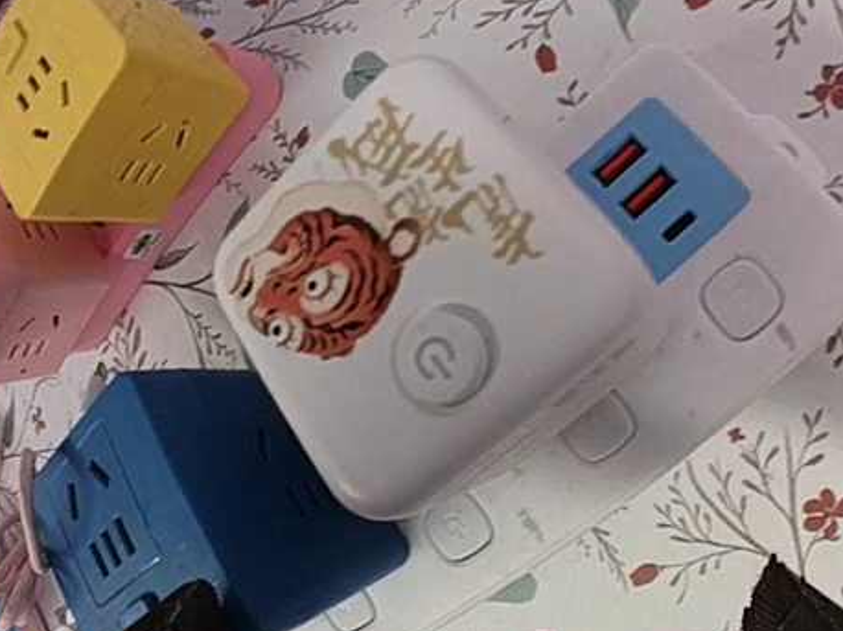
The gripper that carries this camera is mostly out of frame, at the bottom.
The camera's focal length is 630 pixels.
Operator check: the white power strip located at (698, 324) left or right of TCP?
right
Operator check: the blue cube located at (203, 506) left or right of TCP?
left
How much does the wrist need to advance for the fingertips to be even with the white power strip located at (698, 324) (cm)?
5.1
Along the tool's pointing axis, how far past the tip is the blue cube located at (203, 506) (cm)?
1.4
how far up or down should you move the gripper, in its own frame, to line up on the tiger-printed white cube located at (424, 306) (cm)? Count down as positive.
-5.0
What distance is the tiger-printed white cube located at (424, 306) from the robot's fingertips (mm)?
53
